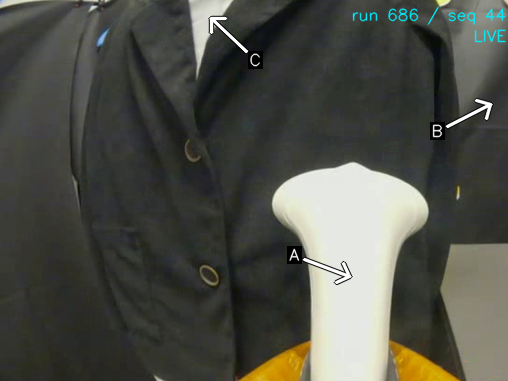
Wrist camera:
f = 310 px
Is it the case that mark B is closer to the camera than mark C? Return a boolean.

false

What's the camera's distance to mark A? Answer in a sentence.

That's 11.3 centimetres.

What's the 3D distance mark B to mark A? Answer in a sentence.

It comes to 74.7 centimetres.

